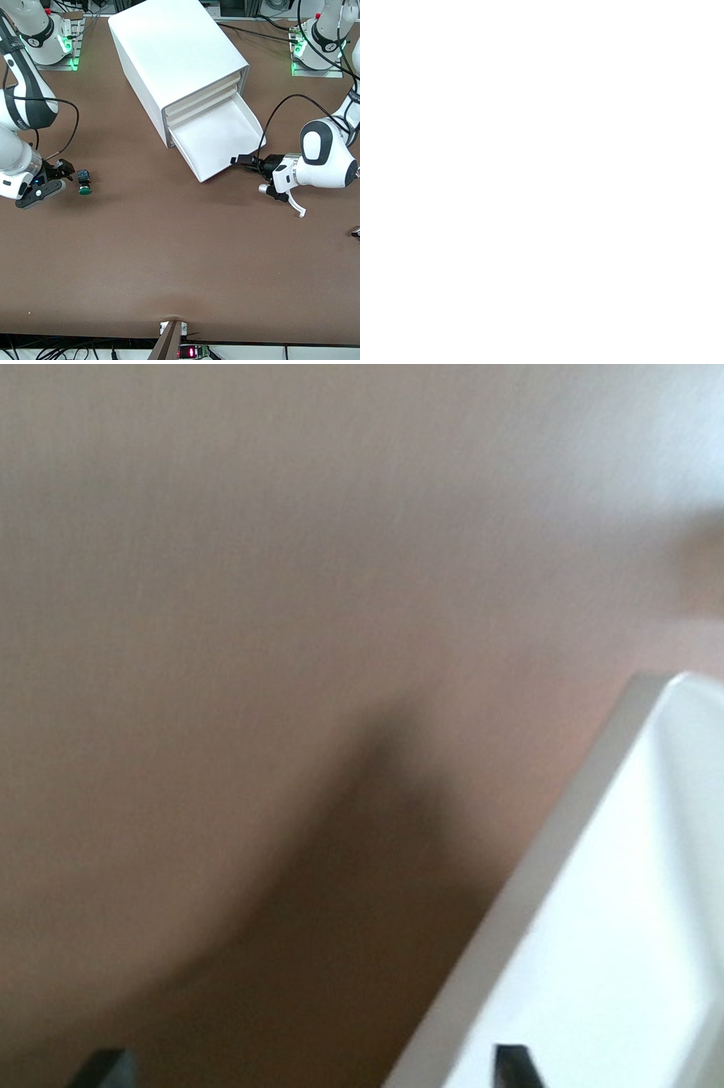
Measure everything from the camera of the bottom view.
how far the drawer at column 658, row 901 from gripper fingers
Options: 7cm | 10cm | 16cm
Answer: 16cm
